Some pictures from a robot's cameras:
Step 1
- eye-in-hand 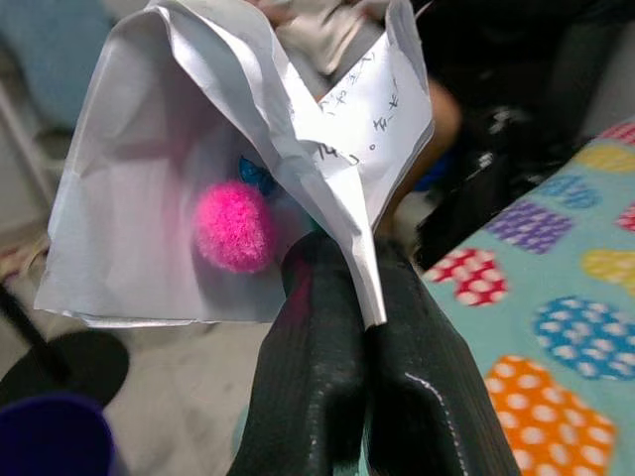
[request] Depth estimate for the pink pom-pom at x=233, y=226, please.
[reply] ~102 mm
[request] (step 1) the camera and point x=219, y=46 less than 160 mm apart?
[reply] yep
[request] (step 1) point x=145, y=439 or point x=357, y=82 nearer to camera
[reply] point x=357, y=82
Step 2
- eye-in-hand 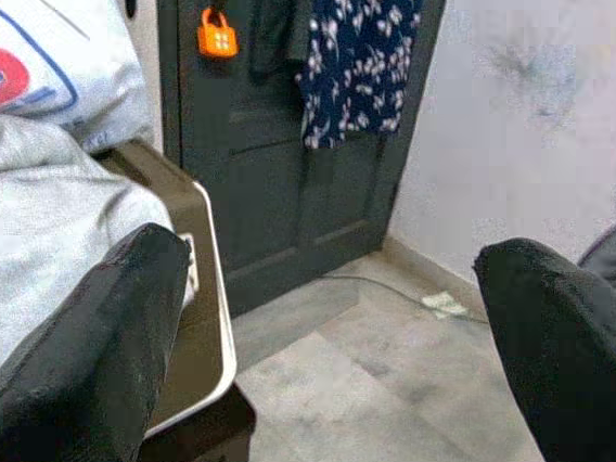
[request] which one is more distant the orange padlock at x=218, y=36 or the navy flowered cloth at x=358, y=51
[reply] the navy flowered cloth
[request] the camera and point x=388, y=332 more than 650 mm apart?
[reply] yep
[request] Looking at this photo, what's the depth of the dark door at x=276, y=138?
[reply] ~976 mm
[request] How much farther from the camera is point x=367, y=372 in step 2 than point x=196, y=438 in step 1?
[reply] 227 mm
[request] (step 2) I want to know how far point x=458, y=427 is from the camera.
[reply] ~962 mm
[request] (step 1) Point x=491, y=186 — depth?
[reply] ~947 mm
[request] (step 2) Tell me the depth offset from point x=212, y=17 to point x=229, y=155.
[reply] ~166 mm
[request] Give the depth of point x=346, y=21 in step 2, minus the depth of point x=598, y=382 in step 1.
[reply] 388 mm
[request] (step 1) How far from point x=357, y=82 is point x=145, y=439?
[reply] ~934 mm
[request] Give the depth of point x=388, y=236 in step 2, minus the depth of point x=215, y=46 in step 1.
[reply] 1363 mm
